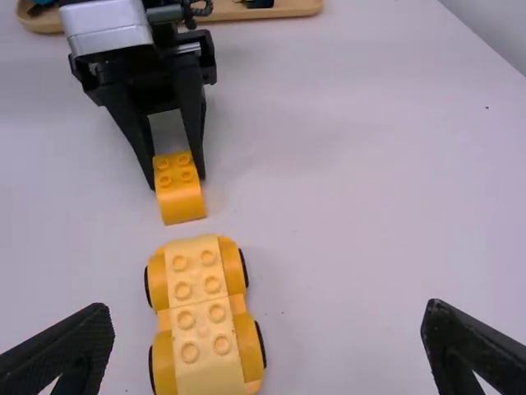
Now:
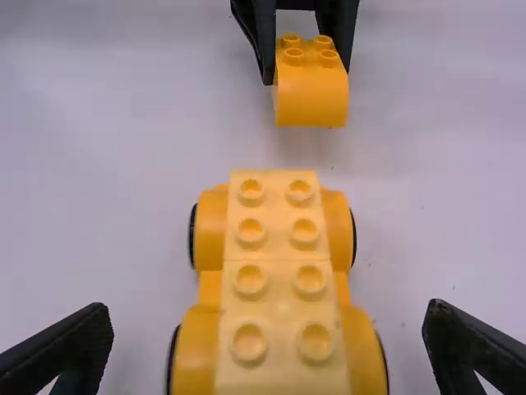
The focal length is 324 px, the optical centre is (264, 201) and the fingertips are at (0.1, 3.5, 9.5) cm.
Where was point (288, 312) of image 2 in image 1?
[207, 331]
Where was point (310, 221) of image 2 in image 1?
[214, 277]
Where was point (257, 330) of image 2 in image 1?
[192, 344]
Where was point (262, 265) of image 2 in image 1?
[190, 309]
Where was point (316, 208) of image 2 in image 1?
[217, 265]
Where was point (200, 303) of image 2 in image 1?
[161, 330]
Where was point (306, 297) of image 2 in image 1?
[216, 321]
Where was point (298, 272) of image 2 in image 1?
[210, 308]
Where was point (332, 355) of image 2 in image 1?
[230, 347]
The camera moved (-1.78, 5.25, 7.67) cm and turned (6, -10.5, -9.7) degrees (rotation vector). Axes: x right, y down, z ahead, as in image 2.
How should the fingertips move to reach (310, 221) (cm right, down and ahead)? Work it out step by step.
In image 1: (214, 277)
Lens distortion: small
Corrected for the turn = (214, 277) rotated by (-6, 10.5, 9.7) degrees = (258, 308)
Shift in y = 308 − 221 = 87 px
Pixels from centre = 308 − 201 = 107 px
Depth = (focal length × move down − pixels from centre × move ahead) ÷ shift = (324 × 5.25 − 107 × 7.67) ÷ 87 = (1701 − 820.69) ÷ 87 = 880.31 ÷ 87 = 10.1 cm
Right of the camera = (x − centre x) × depth ÷ focal length = (310 − 264) × 10.1 ÷ 324 = 1.4 cm
Down from the camera = (y − centre y) × depth ÷ focal length = (221 − 201) × 10.1 ÷ 324 = 0.6 cm
From the fingertips = (right, down, depth) − fingertips = (1.4, 0.6, 10.1) − (0.1, 3.5, 9.5) = (1.3, -2.9, 0.6) cm
Between the fingers? no
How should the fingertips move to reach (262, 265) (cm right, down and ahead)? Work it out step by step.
In image 1: (190, 309)
Lens distortion: small
Corrected for the turn = (190, 309) rotated by (-6, 10.5, 9.7) degrees = (229, 335)
Shift in y = 335 − 265 = 70 px
Pixels from centre = 335 − 201 = 134 px
Depth = (focal length × move down − pixels from centre × move ahead) ÷ shift = (324 × 5.25 − 134 × 7.67) ÷ 70 = (1701 − 1027.78) ÷ 70 = 673.22 ÷ 70 = 9.6 cm
Right of the camera = (x − centre x) × depth ÷ focal length = (262 − 264) × 9.6 ÷ 324 = -0.1 cm
Down from the camera = (y − centre y) × depth ÷ focal length = (265 − 201) × 9.6 ÷ 324 = 1.9 cm
From the fingertips = (right, down, depth) − fingertips = (-0.1, 1.9, 9.6) − (0.1, 3.5, 9.5) = (-0.2, -1.6, 0.1) cm
Between the fingers? maybe
